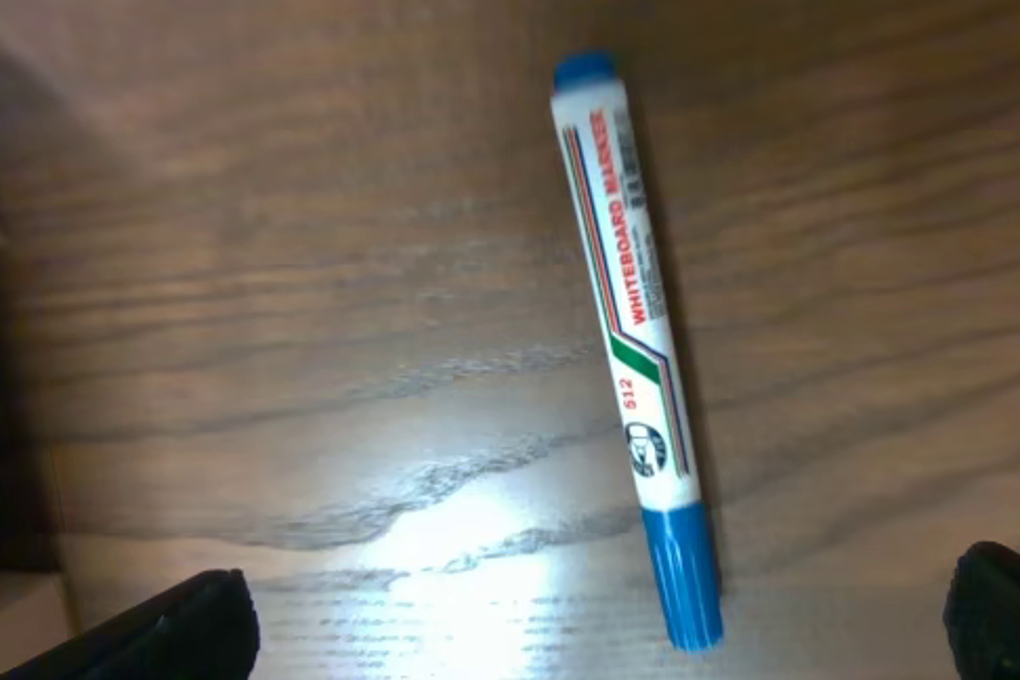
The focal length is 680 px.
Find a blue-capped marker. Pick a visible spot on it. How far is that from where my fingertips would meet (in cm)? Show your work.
Where the fingertips would meet: at (580, 620), depth: about 9.5 cm
Blue-capped marker: at (590, 108), depth: about 13.8 cm
Forward = object depth - fingertip depth = 13.8 - 9.5 = 4.3 cm
Right of the fingertips: about 0.2 cm
Down from the fingertips: about -8.8 cm
Total distance = sqrt(forward^2 + right^2 + down^2) = sqrt(4.3^2 + 0.2^2 + (-8.8)^2) = 9.8 cm
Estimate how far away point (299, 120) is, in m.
0.160
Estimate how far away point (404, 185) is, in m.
0.161
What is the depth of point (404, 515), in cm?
18.2
